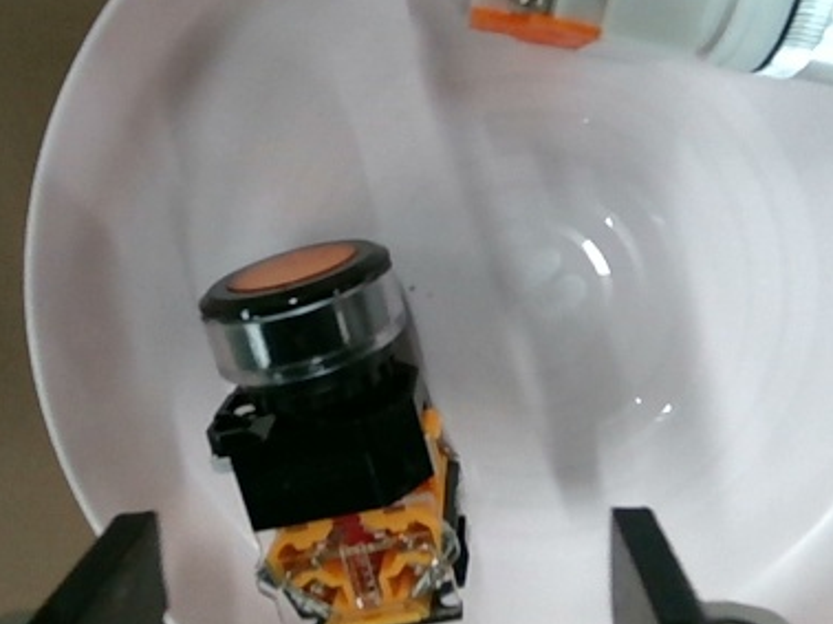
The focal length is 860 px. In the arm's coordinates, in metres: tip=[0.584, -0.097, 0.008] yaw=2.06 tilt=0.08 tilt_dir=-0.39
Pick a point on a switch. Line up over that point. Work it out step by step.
Switch: pixel (320, 426)
Where the gripper would land: (385, 532)
Gap right in the picture ≈ -0.009 m
Gap up in the picture ≈ 0.028 m
Picture right, in the arm's axes = (cos(yaw), sin(yaw)) = (cos(2.06), sin(2.06)) = (-0.470, 0.883)
Picture up, in the arm's axes = (-sin(yaw), cos(yaw)) = (-0.883, -0.470)
Move = gap right × picture right + gap up × picture up = -0.009 × (-0.470, 0.883) + 0.028 × (-0.883, -0.470) = (-0.020, -0.021) m
New position = tip + move = (0.584, -0.097) + (-0.020, -0.021) = (0.564, -0.118) m
Length of the move = √((-0.020)² + (-0.021)²) = 0.029 m
Lined up before the move (within 0.02 m)? 0.029 ≥ 0.02, so no
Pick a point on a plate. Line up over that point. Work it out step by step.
Plate: pixel (726, 349)
Where the gripper would land: (385, 532)
Gap right in the picture ≈ 0.067 m
Gap up in the picture ≈ 0.032 m
Picture right, in the arm's axes = (cos(yaw), sin(yaw)) = (cos(2.06), sin(2.06)) = (-0.470, 0.883)
Picture up, in the arm's axes = (-sin(yaw), cos(yaw)) = (-0.883, -0.470)
Move = gap right × picture right + gap up × picture up = 0.067 × (-0.470, 0.883) + 0.032 × (-0.883, -0.470) = (-0.060, 0.044) m
New position = tip + move = (0.584, -0.097) + (-0.060, 0.044) = (0.524, -0.053) m
Length of the move = √((-0.060)² + 0.044²) = 0.074 m
Lined up before the move (within 0.02 m)? 0.074 ≥ 0.02, so no
